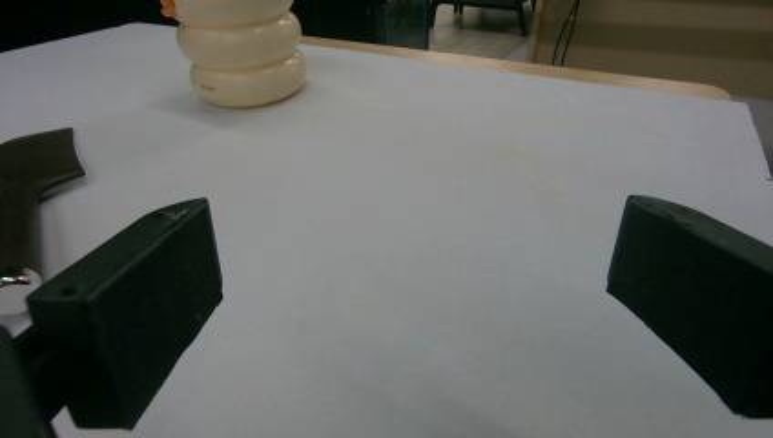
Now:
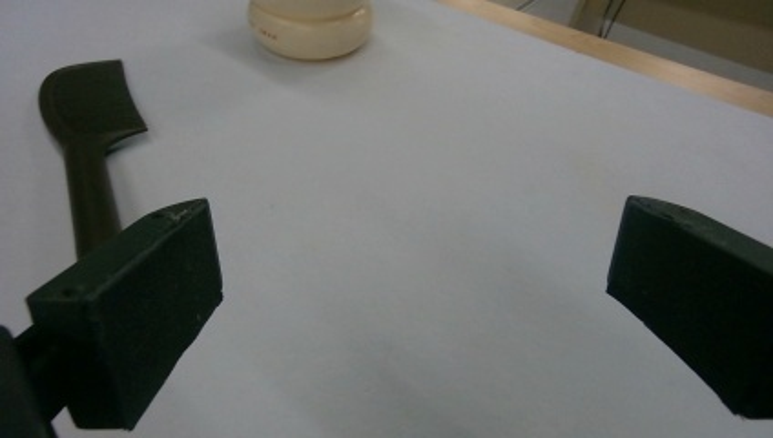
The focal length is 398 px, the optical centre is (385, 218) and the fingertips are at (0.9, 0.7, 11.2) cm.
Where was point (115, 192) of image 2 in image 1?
[44, 230]
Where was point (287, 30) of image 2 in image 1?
[224, 81]
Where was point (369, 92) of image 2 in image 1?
[302, 123]
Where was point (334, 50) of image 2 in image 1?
[270, 94]
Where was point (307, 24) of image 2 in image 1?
[242, 74]
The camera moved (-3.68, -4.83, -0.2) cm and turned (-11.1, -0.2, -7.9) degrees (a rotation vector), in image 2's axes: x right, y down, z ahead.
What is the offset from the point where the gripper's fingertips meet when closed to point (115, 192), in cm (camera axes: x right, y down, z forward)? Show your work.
Match in image 1: (44, 230)
Lens distortion: small
Without the rotation = (44, 230) rotated by (11.1, 0.2, 7.9) degrees = (45, 104)
Shift in y = 104 − 192 = -88 px
Pixels from centre = 104 − 218 = -114 px
Depth = (focal length × move down − pixels from centre × move ahead) / shift = (398 × (-4.83) − (-114) × (-0.2)) / (-88) = (-1922.34 − 22.8) / (-88) = -1945.14 / (-88) = 22.1 cm
Right of the camera ≈ -15.2 cm
Down from the camera ≈ -1.4 cm
From the fingertips = (right, down, depth) − fingertips = (-15.2, -1.4, 22.1) − (0.9, 0.7, 11.2) = (-16.1, -2.1, 10.9) cm
If I closed now, would that point be between the fingertips? no
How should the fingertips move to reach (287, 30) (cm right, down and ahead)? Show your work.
Match in image 1: (224, 81)
Lens distortion: small
Without the rotation = (224, 81) rotated by (11.1, 0.2, 7.9) degrees = (238, -36)
Shift in y = -36 − 30 = -66 px
Pixels from centre = -36 − 218 = -254 px
Depth = (focal length × move down − pixels from centre × move ahead) / shift = (398 × (-4.83) − (-254) × (-0.2)) / (-66) = (-1922.34 − 50.8) / (-66) = -1973.14 / (-66) = 29.9 cm
Right of the camera = (x − centre x) × depth / focal length = (287 − 385) × 29.9 / 398 = -7.4 cm
Down from the camera = (y − centre y) × depth / focal length = (30 − 218) × 29.9 / 398 = -14.1 cm
From the fingertips = (right, down, depth) − fingertips = (-7.4, -14.1, 29.9) − (0.9, 0.7, 11.2) = (-8.3, -14.8, 18.7) cm
If I closed now, would that point be between the fingertips? no
